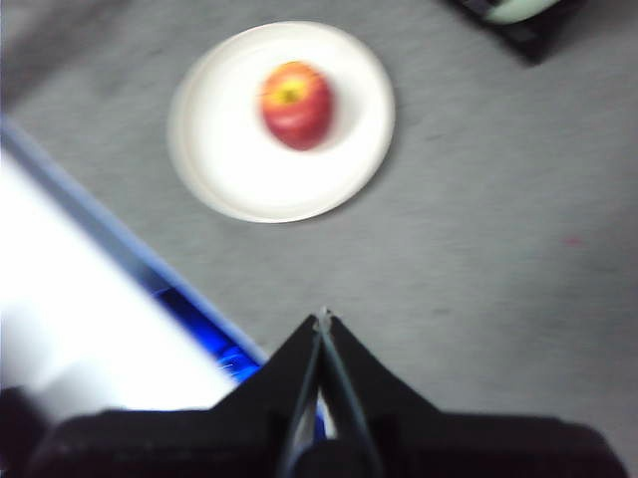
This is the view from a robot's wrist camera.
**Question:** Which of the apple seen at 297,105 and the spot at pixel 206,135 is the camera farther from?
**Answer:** the spot at pixel 206,135

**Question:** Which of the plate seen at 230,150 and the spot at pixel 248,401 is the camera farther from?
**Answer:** the plate seen at 230,150

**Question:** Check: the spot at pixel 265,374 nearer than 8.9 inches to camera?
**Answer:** yes

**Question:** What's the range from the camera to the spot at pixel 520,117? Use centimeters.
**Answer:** about 43.1 centimeters

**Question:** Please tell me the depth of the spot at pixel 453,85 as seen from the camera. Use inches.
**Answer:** about 17.4 inches

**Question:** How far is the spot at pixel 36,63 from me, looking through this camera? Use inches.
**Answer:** about 18.6 inches

